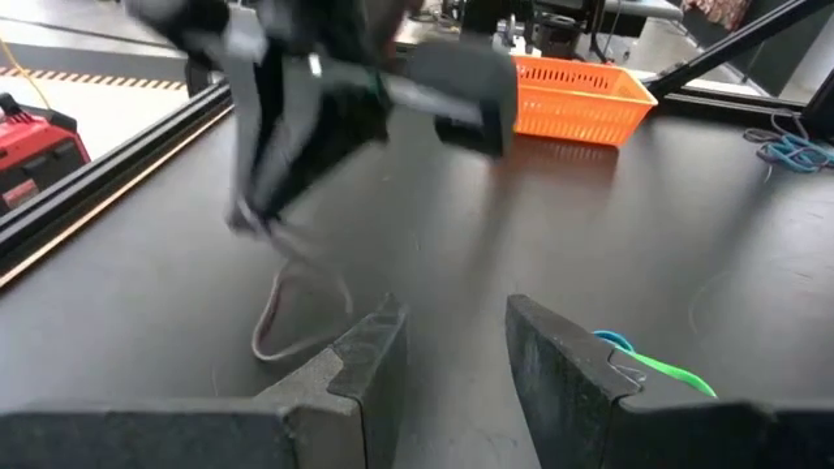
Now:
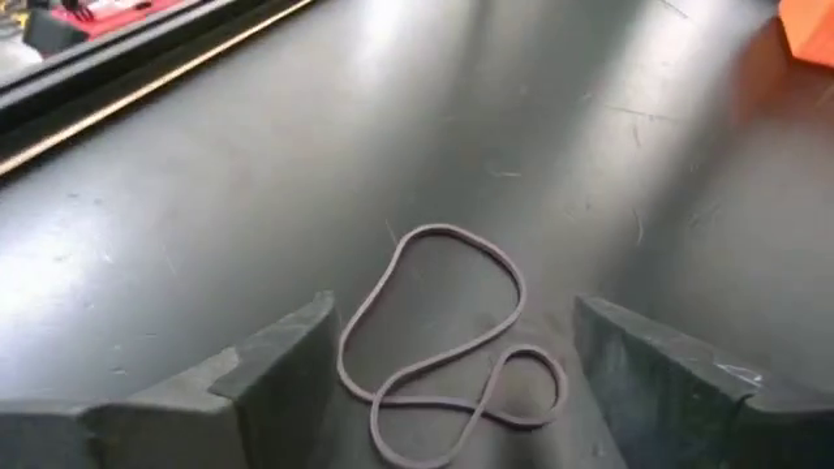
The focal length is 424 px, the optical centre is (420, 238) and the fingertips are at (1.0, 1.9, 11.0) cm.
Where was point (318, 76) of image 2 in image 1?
[204, 197]
